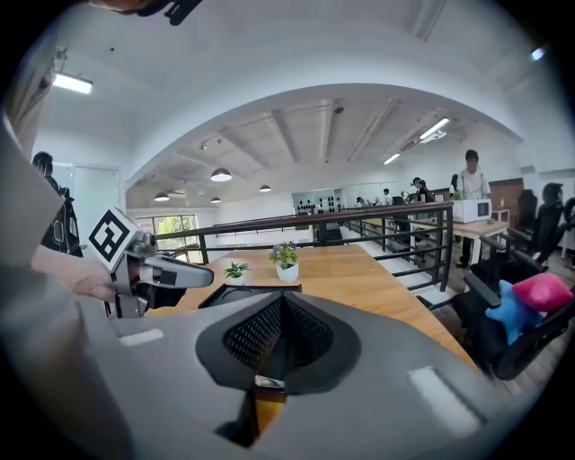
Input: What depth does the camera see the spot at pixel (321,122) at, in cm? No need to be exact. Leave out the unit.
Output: 318
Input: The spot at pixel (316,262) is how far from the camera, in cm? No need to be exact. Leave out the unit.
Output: 69
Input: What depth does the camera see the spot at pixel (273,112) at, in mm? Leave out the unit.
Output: 2589
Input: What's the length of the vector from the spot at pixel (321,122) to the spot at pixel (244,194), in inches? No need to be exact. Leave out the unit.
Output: 167
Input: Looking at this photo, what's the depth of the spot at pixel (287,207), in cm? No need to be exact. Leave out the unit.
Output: 590
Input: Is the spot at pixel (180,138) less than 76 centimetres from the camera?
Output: No
